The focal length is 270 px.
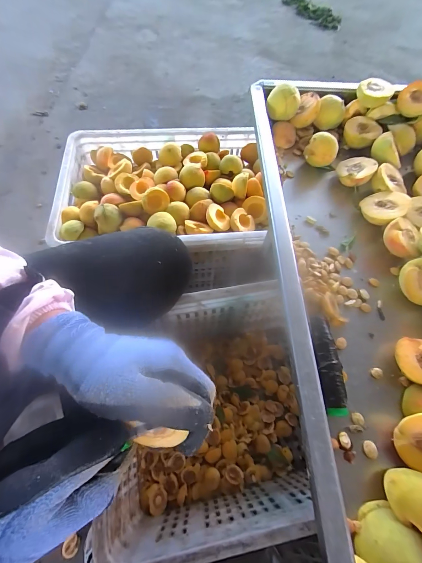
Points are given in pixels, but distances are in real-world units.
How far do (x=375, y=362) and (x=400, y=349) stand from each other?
31 mm

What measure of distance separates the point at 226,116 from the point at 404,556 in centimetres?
136.7

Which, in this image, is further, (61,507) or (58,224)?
(58,224)

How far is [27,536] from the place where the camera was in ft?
0.538

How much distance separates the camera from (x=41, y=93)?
4.284 ft

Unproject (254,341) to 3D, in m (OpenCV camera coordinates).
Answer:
(0.117, 0.161, 0.730)

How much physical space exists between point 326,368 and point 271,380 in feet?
1.370

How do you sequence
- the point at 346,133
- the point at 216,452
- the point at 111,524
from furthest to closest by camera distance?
the point at 216,452
the point at 346,133
the point at 111,524

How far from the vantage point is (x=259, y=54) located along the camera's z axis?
1527 millimetres

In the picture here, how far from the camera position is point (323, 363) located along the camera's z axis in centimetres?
30.2

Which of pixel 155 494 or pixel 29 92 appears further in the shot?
pixel 29 92

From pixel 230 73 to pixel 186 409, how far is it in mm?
1622

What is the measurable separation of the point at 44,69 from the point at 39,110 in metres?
0.420

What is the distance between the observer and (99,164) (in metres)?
0.700

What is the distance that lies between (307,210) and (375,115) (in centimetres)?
24.1

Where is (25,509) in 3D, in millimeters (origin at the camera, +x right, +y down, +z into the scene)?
(-112, 137, 164)

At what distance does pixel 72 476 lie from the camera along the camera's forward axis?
0.175 meters

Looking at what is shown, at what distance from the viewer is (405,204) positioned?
40.1cm

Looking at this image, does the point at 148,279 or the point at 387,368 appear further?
the point at 148,279

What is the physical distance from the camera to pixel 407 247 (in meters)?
0.375

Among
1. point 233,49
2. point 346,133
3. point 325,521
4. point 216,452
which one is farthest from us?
point 233,49

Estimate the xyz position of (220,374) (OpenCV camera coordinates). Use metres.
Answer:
(0.023, 0.229, 0.672)

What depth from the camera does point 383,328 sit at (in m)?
0.352
